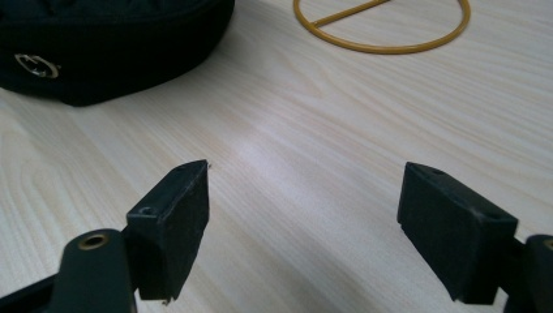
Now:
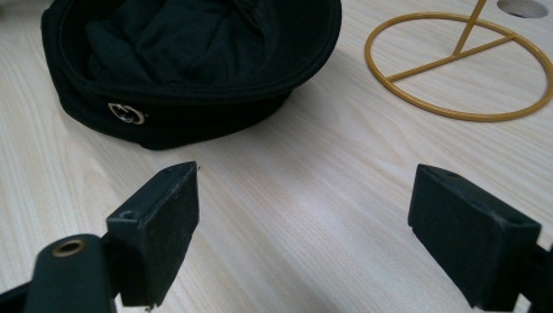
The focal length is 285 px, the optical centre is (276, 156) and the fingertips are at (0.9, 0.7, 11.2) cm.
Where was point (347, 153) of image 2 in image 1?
[269, 91]
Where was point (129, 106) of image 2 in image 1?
[38, 56]
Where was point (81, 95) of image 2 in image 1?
out of view
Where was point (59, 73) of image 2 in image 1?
out of view
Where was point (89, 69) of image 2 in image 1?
out of view
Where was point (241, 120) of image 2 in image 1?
[167, 71]
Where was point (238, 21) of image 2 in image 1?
out of view
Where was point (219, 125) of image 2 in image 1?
[144, 78]
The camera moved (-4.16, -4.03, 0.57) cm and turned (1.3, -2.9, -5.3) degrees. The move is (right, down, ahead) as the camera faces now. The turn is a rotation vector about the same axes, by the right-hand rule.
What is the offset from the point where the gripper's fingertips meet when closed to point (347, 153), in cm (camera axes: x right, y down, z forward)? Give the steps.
Match in image 1: (269, 91)
Lens distortion: small
Without the rotation = (269, 91) rotated by (-1.3, 2.9, 5.3) degrees = (289, 98)
Disparity in x = 289 - 347 = -58 px
Pixels from centre = 289 - 276 = 13 px
Depth = (focal length · move right - pixels from centre · move ahead) / disparity = (285 · (-4.16) - 13 · 0.57) / (-58) = (-1185.6 - 7.41) / (-58) = -1193.01 / (-58) = 20.6 cm
Right of the camera = (x - centre x) · depth / focal length = (347 - 276) · 20.6 / 285 = 5.1 cm
Down from the camera = (y - centre y) · depth / focal length = (153 - 156) · 20.6 / 285 = -0.2 cm
From the fingertips = (right, down, depth) - fingertips = (5.1, -0.2, 20.6) - (0.9, 0.7, 11.2) = (4.2, -0.9, 9.4) cm
Would the fingertips close on that exact spot? no
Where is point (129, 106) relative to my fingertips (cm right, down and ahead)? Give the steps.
Match in image 1: (38, 56)
Lens distortion: small
Without the rotation = (38, 56) rotated by (-1.3, 2.9, 5.3) degrees = (73, 47)
Disparity in y = 47 - 106 = -59 px
Pixels from centre = 47 - 156 = -109 px
Depth = (focal length · move down - pixels from centre · move ahead) / disparity = (285 · (-4.03) - (-109) · 0.57) / (-59) = (-1148.55 - (-62.13)) / (-59) = -1086.42 / (-59) = 18.4 cm
Right of the camera = (x - centre x) · depth / focal length = (129 - 276) · 18.4 / 285 = -9.5 cm
Down from the camera = (y - centre y) · depth / focal length = (106 - 156) · 18.4 / 285 = -3.2 cm
From the fingertips = (right, down, depth) - fingertips = (-9.5, -3.2, 18.4) - (0.9, 0.7, 11.2) = (-10.4, -3.9, 7.2) cm
Would the fingertips close on that exact spot? no
